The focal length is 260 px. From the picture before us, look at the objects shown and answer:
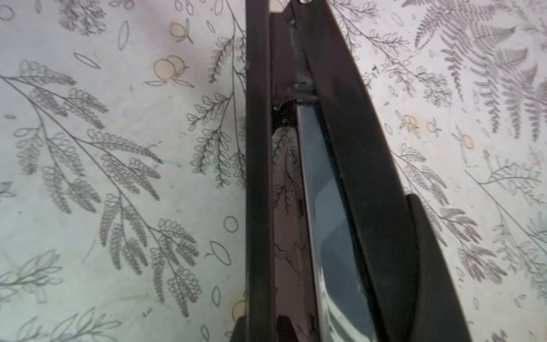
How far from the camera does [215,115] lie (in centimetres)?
11.6

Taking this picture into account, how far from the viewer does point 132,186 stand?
0.322 feet

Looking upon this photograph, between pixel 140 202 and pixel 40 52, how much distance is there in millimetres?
68

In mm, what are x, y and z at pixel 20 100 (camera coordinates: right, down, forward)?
(-94, -24, 94)

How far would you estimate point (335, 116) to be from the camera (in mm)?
91

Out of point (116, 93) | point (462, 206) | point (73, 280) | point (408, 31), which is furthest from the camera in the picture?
point (408, 31)

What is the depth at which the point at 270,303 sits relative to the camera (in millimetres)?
68

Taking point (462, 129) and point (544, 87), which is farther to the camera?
point (544, 87)

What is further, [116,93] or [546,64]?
[546,64]

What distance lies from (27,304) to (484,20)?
0.30m

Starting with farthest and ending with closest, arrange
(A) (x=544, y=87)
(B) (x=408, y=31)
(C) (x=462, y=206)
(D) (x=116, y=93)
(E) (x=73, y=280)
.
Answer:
(A) (x=544, y=87) > (B) (x=408, y=31) > (C) (x=462, y=206) > (D) (x=116, y=93) > (E) (x=73, y=280)

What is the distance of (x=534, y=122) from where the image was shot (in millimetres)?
189

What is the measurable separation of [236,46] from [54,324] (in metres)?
0.13

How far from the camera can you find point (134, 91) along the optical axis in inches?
4.25

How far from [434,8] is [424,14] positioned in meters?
0.01

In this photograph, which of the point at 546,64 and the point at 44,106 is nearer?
the point at 44,106

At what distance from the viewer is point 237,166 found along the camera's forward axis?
11.3 cm

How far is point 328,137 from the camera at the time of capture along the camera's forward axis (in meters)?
0.09

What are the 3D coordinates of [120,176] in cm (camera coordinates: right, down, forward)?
(-5.9, 0.2, 9.8)

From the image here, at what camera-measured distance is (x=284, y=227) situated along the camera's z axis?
112 millimetres

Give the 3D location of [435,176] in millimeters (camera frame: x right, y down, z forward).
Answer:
(90, 3, 148)

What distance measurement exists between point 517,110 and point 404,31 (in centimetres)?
9.7

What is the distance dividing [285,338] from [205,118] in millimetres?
85
